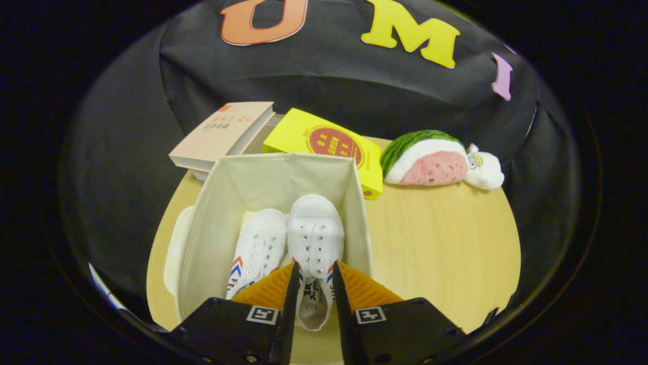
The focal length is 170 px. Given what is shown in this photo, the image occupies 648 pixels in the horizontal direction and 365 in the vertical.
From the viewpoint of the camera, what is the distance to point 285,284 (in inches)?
3.80

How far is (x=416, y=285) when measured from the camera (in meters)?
0.185

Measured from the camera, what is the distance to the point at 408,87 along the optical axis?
0.416m

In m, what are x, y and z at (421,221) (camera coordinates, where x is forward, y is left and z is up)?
(0.265, -0.172, -0.075)

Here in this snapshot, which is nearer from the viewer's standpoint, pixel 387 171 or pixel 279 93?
pixel 387 171

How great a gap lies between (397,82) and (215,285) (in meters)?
0.653

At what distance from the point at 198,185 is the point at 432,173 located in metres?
0.462

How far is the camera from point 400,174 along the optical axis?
11.39 inches

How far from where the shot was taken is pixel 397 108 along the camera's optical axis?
48.2 cm

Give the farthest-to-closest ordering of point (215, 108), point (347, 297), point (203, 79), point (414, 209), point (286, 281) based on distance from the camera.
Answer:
point (215, 108) > point (203, 79) > point (414, 209) > point (286, 281) > point (347, 297)

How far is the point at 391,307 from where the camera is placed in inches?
2.35

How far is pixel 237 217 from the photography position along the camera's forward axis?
21.6 cm

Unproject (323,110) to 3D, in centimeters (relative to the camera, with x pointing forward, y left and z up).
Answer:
(51.6, 0.0, 26.3)

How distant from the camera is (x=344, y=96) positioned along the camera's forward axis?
18.60 inches

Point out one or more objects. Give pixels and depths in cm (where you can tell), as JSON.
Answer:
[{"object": "round pale wooden table", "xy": [441, 245], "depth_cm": 23.1}, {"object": "white canvas lace-up shoe", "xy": [315, 245]}, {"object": "open cream fabric storage box", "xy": [359, 208]}]

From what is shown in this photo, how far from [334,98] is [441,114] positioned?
15.19 inches

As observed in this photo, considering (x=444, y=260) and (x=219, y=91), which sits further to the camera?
(x=219, y=91)

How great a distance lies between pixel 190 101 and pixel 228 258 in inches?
25.83
